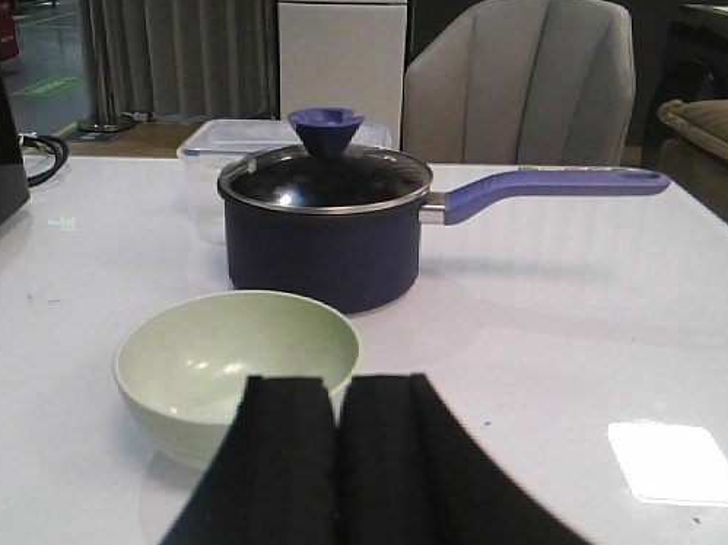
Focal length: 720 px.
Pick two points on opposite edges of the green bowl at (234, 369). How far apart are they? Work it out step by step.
Actual size ≈ 13.5 cm
Edges: (130, 412), (346, 318)
Apparent size = √((346 - 130)² + (412 - 318)²) = 236 px
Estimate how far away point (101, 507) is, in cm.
36.5
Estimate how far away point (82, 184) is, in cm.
84.5
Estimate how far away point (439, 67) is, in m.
1.594
